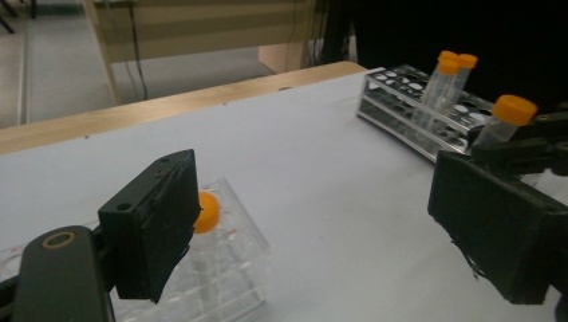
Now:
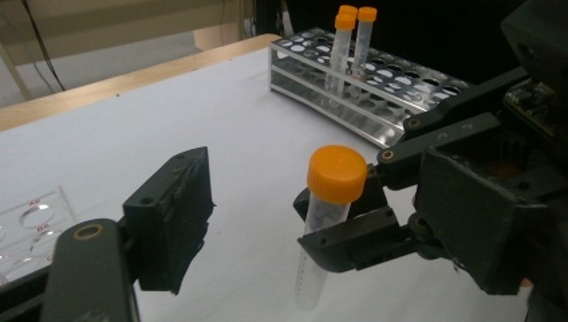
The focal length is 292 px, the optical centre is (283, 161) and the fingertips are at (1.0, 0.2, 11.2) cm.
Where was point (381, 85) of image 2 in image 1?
[469, 126]
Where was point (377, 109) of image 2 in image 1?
[465, 148]
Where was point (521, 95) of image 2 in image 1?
out of view
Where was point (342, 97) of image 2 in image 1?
[431, 132]
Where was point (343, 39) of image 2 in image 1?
[440, 81]
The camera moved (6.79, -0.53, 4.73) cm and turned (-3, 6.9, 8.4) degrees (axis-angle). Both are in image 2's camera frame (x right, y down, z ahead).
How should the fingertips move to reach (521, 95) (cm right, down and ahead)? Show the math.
Match in image 1: out of view, so can't triangulate
Depth ≈ 11.7 cm
Right of the camera ≈ 9.7 cm
Down from the camera ≈ -2.6 cm
From the fingertips = (right, down, depth) − fingertips = (9.7, -2.6, 11.7) − (1.0, 0.2, 11.2) = (8.7, -2.8, 0.5) cm
Between the fingers? no
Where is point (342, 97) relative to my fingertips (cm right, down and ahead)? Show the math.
Match in image 1: (431, 132)
Lens distortion: small
Corrected for the turn = (431, 132) rotated by (3, -6.9, -8.4) degrees = (384, 100)
Disparity in x = 384 − 342 = 42 px
Pixels from centre = 384 − 283 = 101 px
Depth = (focal length × move right − pixels from centre × move ahead) / disparity = (292 × 6.79 − 101 × 4.73) / 42 = (1982.68 − 477.73) / 42 = 1504.95 / 42 = 35.8 cm
Right of the camera = (x − centre x) × depth / focal length = (342 − 283) × 35.8 / 292 = 7.2 cm
Down from the camera = (y − centre y) × depth / focal length = (97 − 161) × 35.8 / 292 = -7.8 cm
From the fingertips = (right, down, depth) − fingertips = (7.2, -7.8, 35.8) − (1.0, 0.2, 11.2) = (6.2, -8.0, 24.6) cm
Between the fingers? no
